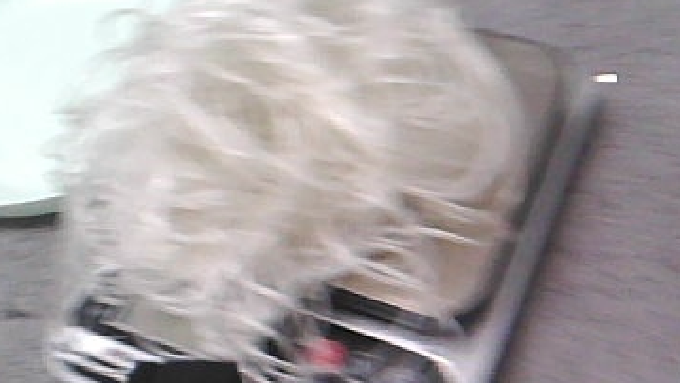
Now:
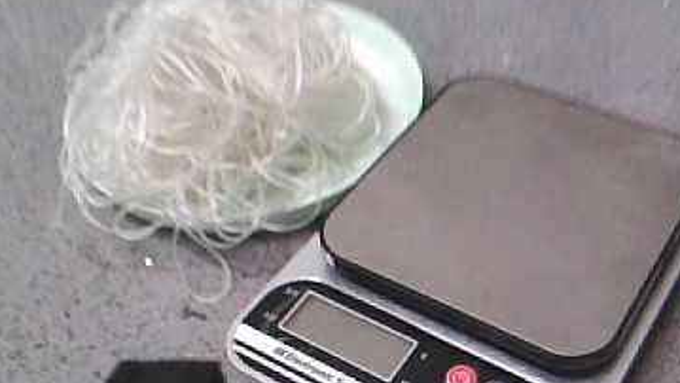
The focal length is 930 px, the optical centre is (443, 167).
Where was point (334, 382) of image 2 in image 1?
hidden
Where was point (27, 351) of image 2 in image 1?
out of view
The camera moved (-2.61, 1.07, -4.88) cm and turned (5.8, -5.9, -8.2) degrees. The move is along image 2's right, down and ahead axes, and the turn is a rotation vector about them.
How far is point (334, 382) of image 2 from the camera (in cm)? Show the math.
Match in image 1: hidden, so can't triangulate
Estimated depth: about 35.9 cm
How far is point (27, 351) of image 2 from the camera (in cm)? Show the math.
Match in image 1: out of view, so can't triangulate
Estimated depth: about 39.8 cm
